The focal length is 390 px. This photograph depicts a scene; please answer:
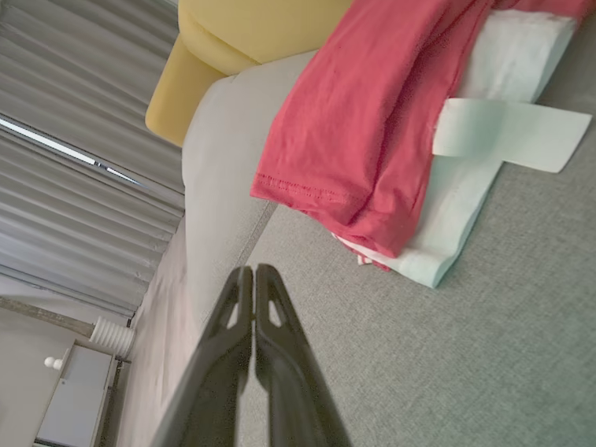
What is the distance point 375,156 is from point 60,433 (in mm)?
2684

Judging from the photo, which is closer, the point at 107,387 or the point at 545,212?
the point at 545,212

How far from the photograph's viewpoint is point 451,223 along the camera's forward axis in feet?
0.623

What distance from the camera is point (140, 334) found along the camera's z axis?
3.086 metres

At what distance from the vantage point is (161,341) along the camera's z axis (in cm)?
235.5

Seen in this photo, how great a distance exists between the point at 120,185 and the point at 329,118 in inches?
146.04

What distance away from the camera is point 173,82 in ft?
8.348

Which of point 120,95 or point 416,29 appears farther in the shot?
point 120,95

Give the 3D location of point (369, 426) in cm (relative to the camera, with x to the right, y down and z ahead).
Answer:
(3.4, 9.6, 18.1)

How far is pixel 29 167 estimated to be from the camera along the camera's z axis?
3265 millimetres

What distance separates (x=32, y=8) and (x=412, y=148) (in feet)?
12.795

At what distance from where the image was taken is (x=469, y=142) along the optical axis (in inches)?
7.32

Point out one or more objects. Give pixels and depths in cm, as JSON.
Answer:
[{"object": "garment", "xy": [375, 113], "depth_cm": 20.6}]

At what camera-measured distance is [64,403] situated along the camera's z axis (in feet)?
7.421

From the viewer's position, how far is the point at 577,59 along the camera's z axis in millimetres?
183

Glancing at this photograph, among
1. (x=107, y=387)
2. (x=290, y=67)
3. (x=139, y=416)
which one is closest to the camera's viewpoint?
(x=290, y=67)

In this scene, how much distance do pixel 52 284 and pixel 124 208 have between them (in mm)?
1099

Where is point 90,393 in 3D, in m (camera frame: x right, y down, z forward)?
(-1.424, 1.168, 2.444)
